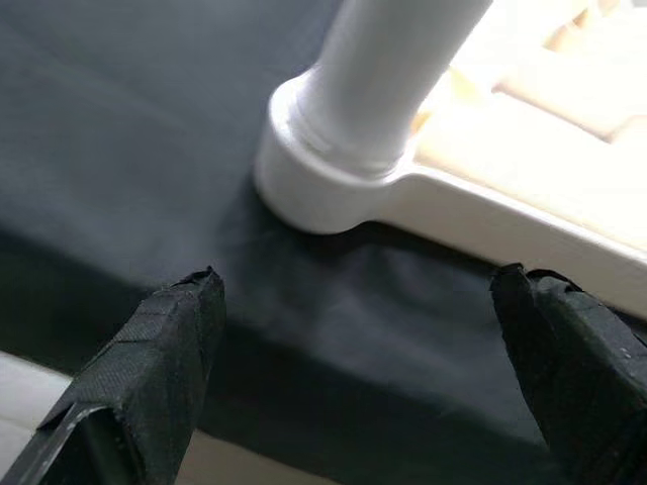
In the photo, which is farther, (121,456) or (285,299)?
(285,299)

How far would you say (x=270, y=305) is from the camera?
0.146 m

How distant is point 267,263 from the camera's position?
153 mm

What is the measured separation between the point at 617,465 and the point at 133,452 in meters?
0.074

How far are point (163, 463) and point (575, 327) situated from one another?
0.077 metres

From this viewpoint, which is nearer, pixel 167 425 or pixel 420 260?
pixel 167 425

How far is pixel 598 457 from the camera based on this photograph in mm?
66

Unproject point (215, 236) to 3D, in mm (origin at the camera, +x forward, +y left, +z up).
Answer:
(150, 39, 1)

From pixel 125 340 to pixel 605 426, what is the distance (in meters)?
0.079

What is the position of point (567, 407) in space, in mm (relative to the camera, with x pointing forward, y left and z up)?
(72, -44, -30)

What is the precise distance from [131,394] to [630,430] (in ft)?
0.244

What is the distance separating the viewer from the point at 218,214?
15.4cm

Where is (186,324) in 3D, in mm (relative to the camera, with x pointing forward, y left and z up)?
(80, 27, -17)

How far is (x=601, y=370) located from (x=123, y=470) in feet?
0.252

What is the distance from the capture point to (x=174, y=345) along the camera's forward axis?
0.073 m

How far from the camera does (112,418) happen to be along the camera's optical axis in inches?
2.27

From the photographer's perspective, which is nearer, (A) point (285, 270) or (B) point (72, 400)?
(B) point (72, 400)

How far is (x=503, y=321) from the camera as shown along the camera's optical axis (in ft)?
0.312

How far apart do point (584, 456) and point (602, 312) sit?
0.082ft

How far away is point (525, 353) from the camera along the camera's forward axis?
8.6 centimetres

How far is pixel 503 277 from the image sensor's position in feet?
0.317
